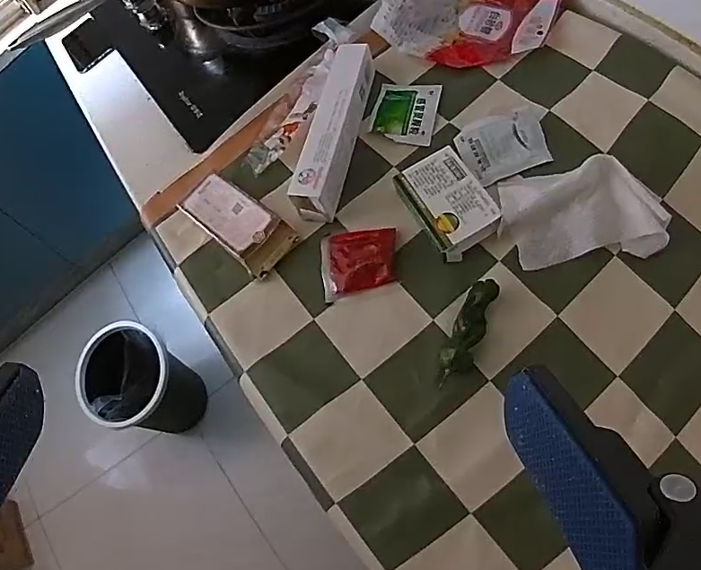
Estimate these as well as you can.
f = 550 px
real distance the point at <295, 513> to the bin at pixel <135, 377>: 50.2 centimeters
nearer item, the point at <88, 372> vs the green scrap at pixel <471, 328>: the green scrap at pixel <471, 328>
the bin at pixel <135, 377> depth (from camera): 130.0 centimeters
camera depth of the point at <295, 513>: 121.3 centimeters
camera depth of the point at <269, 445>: 129.7 centimeters
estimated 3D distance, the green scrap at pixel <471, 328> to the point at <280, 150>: 30.5 centimeters
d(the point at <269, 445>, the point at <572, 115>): 102.3 centimeters
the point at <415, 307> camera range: 51.6 centimeters
